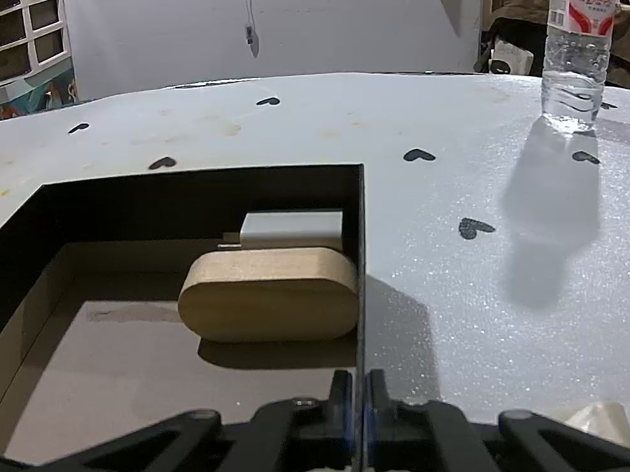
### Is the 10 cm finger gap wide enough to fit the oval wooden block at pixel (268, 295)? Answer yes or no.
yes

### What displacement of the black box at pixel (117, 204), in camera-frame left/right, up/down and forward/back, would make it coincide with the oval wooden block at pixel (268, 295)?
right 9.8 cm, down 4.8 cm, back 3.4 cm

